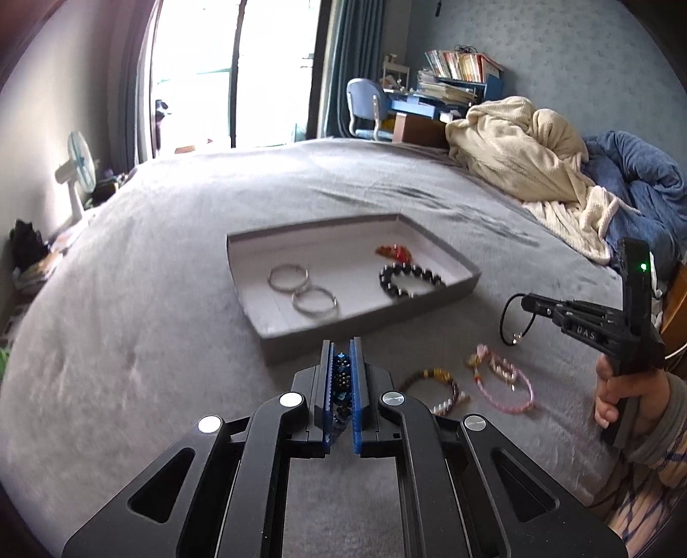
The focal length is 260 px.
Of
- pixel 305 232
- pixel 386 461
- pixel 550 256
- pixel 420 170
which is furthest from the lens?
pixel 420 170

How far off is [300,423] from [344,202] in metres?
0.521

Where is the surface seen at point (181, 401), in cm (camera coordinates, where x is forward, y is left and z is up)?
(16.7, 12.9, -9.4)

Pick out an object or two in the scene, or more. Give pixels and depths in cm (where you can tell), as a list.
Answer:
- cream blanket [524,146]: 76.6 cm
- black cord bracelet [513,322]
- fan [80,172]
- maroon-and-pearl bracelet [442,391]
- dark blue bead bracelet [341,382]
- blue quilt [636,180]

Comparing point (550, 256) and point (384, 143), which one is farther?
point (384, 143)

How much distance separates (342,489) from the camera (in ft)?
0.437

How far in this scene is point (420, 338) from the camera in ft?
0.863

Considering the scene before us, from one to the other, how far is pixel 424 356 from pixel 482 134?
1187 mm

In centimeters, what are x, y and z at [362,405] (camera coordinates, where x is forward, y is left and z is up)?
(7.5, -0.6, -3.7)

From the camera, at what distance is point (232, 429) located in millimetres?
67

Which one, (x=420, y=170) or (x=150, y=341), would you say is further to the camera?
(x=420, y=170)

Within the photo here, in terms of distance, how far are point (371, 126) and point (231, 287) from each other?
5.846ft

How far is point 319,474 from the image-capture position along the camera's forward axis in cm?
14.2

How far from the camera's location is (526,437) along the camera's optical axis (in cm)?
16.4

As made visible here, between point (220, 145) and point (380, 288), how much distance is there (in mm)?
3003

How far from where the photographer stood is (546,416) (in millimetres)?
181

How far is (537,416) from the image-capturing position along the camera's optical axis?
0.598ft

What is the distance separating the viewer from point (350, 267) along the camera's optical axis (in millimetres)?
352
